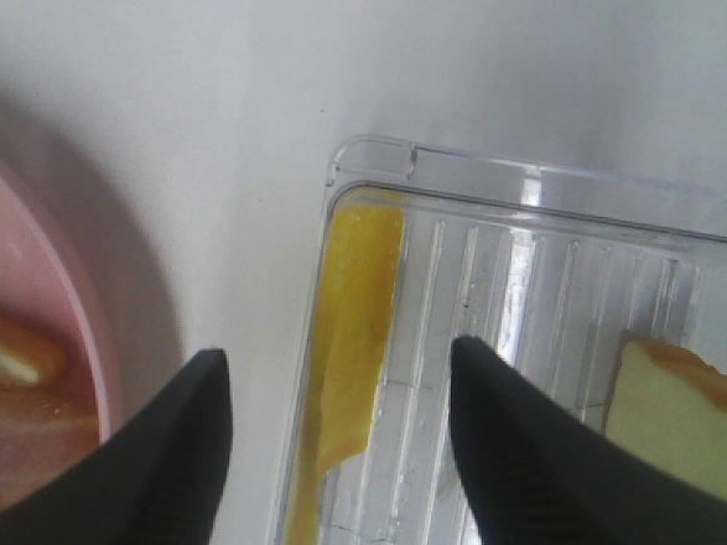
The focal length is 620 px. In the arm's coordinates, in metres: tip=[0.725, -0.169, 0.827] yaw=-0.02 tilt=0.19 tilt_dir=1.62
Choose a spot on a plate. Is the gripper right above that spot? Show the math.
Plate: pixel (4, 255)
Where the gripper would land: (328, 278)
Gap right in the picture ≈ -0.099 m
Gap up in the picture ≈ 0.008 m
Picture right, in the arm's axes = (cos(yaw), sin(yaw)) = (cos(-0.02), sin(-0.02)) = (1.000, -0.020)
Picture up, in the arm's axes = (-sin(yaw), cos(yaw)) = (0.020, 1.000)
Move = gap right × picture right + gap up × picture up = -0.099 × (1.000, -0.020) + 0.008 × (0.020, 1.000) = (-0.099, 0.010) m
Goal = tip + move = (0.725, -0.169) + (-0.099, 0.010) = (0.626, -0.159) m
Length of the move = √((-0.099)² + 0.010²) = 0.100 m
Lined up (within 0.02 m)? 0.100 ≥ 0.02, so no
